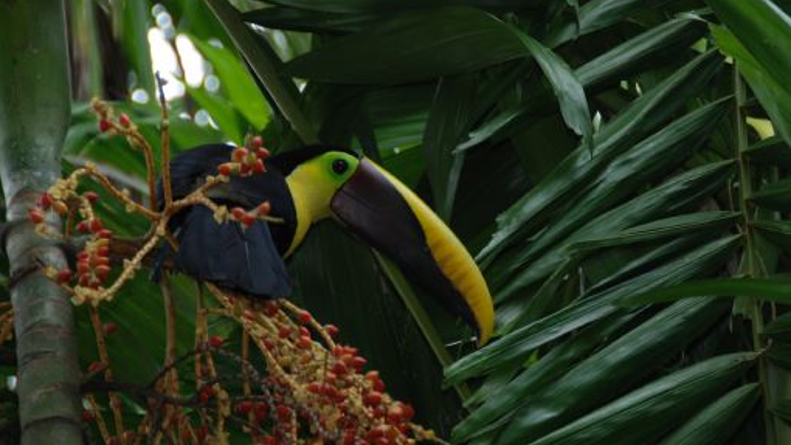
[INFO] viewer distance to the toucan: 209 centimeters
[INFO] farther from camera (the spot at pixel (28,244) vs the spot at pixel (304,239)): the spot at pixel (304,239)
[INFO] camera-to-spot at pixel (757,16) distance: 149 centimeters
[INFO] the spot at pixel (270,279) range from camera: 166 centimeters
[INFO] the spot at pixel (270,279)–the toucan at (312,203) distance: 44 centimeters
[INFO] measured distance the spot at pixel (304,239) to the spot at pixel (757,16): 76 centimeters
